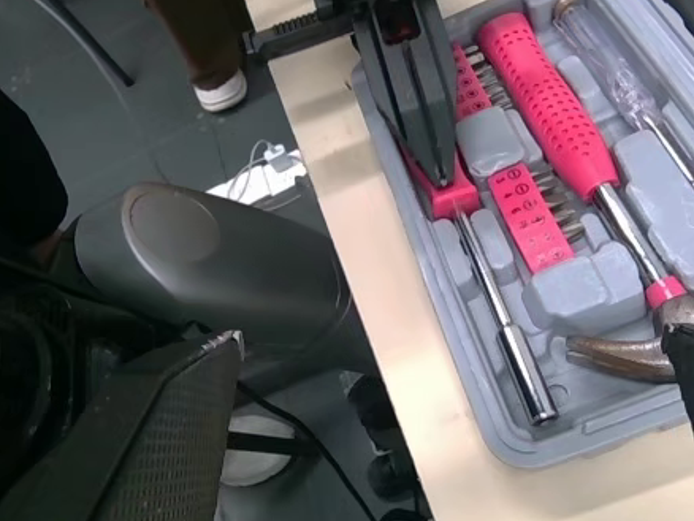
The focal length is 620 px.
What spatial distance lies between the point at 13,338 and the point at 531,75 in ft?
0.79

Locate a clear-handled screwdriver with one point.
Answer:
[628,79]

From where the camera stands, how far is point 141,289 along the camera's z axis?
0.36m

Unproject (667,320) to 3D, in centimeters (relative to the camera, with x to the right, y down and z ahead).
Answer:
(10.3, 1.9, 19.3)

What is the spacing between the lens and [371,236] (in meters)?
0.26

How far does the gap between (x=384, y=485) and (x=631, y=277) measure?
2.397 feet

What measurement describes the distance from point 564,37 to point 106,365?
26.3cm

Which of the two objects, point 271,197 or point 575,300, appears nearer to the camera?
point 575,300

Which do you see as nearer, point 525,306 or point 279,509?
point 525,306

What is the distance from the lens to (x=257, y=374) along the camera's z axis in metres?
0.47

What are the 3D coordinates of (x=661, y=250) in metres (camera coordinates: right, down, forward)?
(0.107, -0.003, 0.204)

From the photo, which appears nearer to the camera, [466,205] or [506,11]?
[466,205]

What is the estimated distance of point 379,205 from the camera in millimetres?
269

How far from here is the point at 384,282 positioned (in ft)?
0.82

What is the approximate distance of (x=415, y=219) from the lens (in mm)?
242

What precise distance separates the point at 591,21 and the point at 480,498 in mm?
204

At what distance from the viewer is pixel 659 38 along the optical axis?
0.800ft

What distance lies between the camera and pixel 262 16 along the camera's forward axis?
36.4 cm
